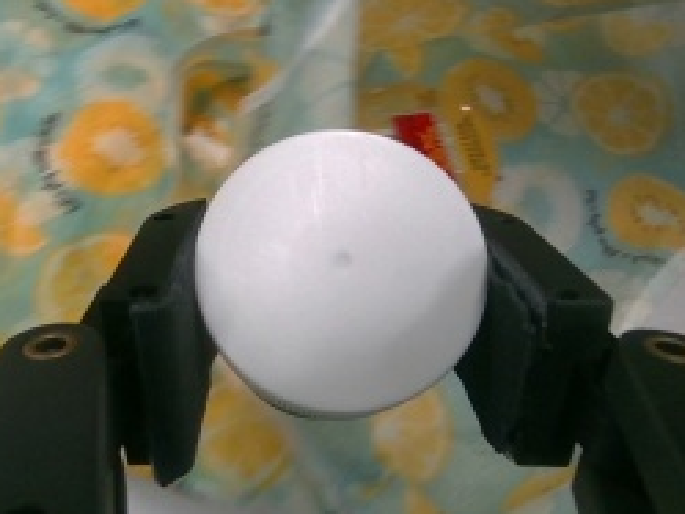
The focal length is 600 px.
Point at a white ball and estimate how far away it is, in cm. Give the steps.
Location: (342, 248)
Opposite edges: (196, 274), (485, 274)
Span in the image = 485 - 196 = 289 px
Physical span ≈ 4.5 cm
Distance = focal length × physical span / span in the image = 600 × 4.5 / 289 = 9.3 cm
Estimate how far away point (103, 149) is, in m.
0.252
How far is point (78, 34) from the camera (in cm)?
27.1
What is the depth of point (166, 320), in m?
0.080
